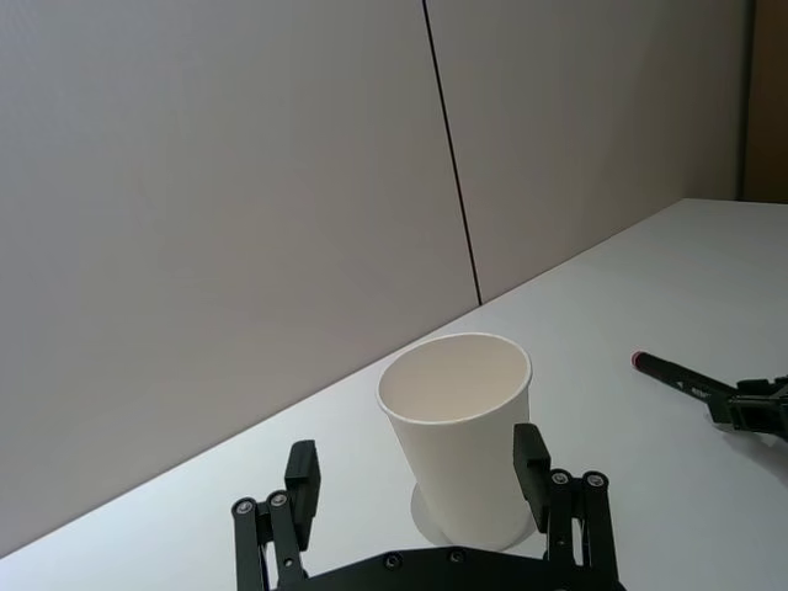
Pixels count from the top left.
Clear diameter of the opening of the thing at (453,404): 7.7 cm
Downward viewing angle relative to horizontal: 24 deg
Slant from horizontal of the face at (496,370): 79 deg
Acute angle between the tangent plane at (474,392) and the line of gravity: 9 deg
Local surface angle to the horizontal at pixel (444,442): 82 deg
